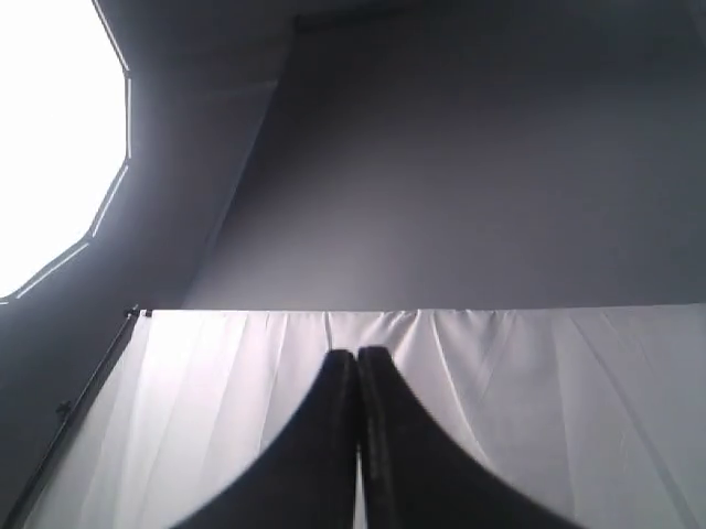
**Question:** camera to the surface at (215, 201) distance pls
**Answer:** 206.0 centimetres

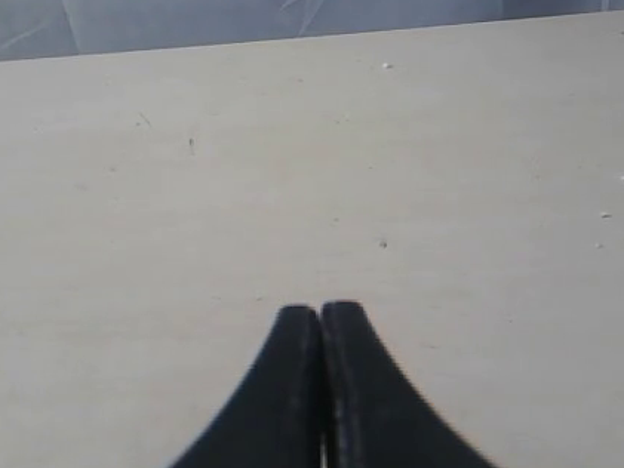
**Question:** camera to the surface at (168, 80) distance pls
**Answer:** 64.8 centimetres

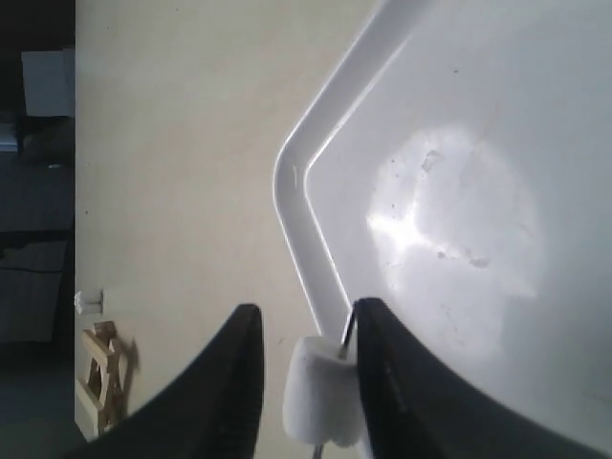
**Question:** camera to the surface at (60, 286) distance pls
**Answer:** 158.6 centimetres

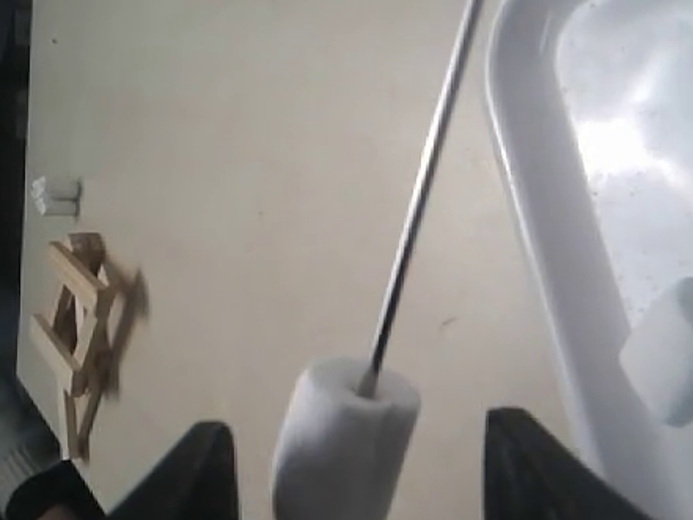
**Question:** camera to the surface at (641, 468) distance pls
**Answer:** 18.3 centimetres

